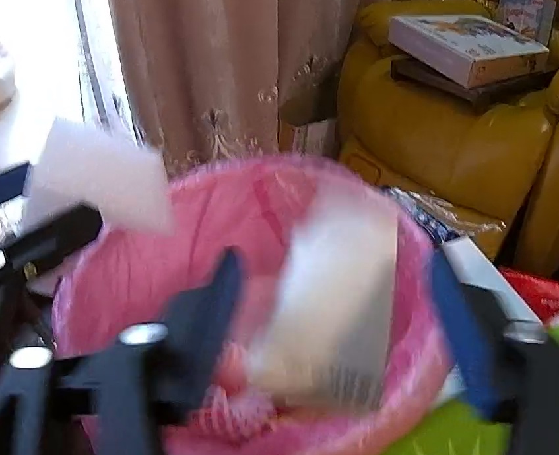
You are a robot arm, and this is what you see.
1. How far apart, point to point, are the spot at pixel (x=401, y=51) and the spot at pixel (x=346, y=421)?
[A] 258.8 centimetres [B] 164.7 centimetres [C] 104.8 centimetres
C
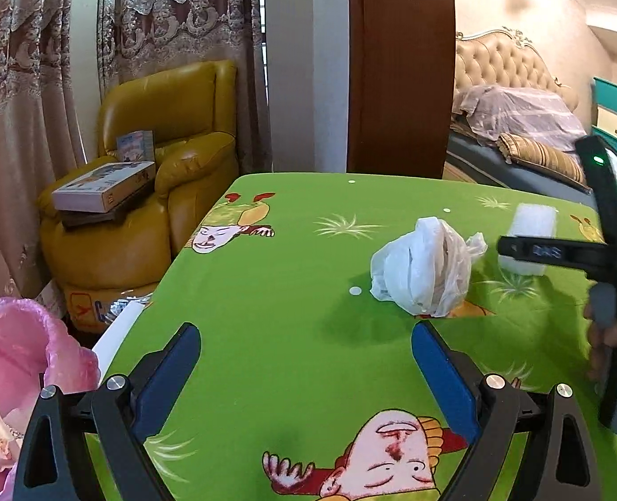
2. How far apart, point to point, are the spot at pixel (x=409, y=191) and the spot at pixel (x=151, y=104)?
[A] 68.0 centimetres [B] 133.9 centimetres [C] 95.4 centimetres [D] 187.8 centimetres
B
